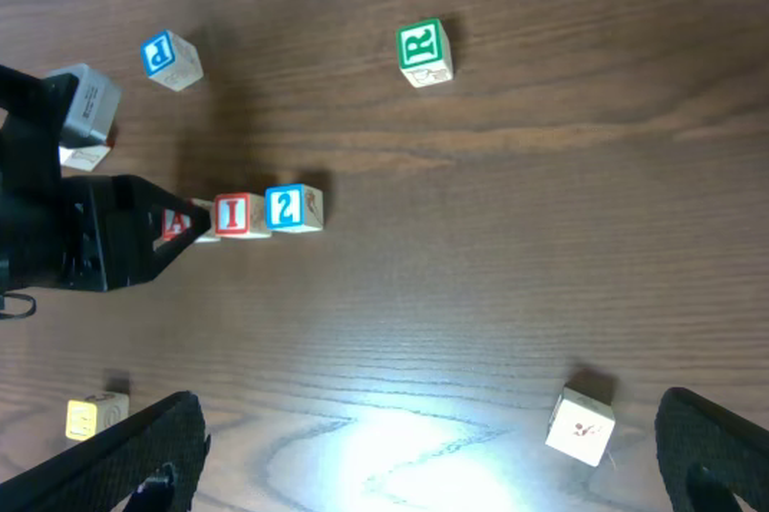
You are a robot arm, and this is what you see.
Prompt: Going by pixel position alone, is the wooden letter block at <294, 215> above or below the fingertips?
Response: above

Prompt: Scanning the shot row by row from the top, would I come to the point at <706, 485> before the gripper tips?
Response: no

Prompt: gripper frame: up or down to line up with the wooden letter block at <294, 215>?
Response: down

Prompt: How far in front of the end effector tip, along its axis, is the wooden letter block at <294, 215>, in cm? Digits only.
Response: 23.2

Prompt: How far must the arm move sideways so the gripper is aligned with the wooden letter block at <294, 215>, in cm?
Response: 9.0 to the left

